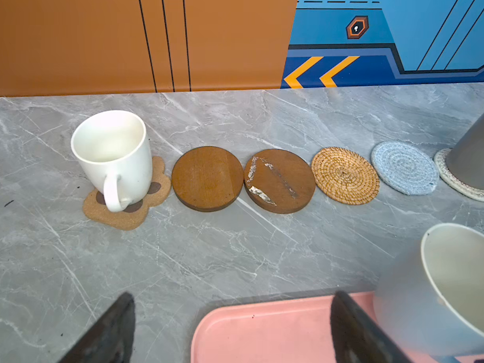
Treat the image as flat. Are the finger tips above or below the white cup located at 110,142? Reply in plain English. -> In the image, the finger tips are below the white cup located at 110,142.
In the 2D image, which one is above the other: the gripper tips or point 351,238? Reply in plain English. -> Point 351,238 appears above the gripper tips in the 2D image.
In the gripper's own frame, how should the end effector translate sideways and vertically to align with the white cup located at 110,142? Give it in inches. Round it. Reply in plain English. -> Aligning the claw with the white cup located at 110,142 in gripper coordinates takes 6 in left and 2 in down.
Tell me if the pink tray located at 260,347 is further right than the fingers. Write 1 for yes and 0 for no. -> 1
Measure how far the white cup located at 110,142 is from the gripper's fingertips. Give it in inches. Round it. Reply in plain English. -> The straight-line distance between the gripper tips and the white cup located at 110,142 is 12 in.
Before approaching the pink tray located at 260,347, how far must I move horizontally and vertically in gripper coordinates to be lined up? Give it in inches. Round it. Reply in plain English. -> The in-plane displacement from the gripper axis to the pink tray located at 260,347 amounts to 1 in right and 8 in down.
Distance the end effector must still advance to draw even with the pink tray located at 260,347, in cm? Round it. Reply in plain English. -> Along the tool axis, the pink tray located at 260,347 sits beyond the tool tip by 10 cm.
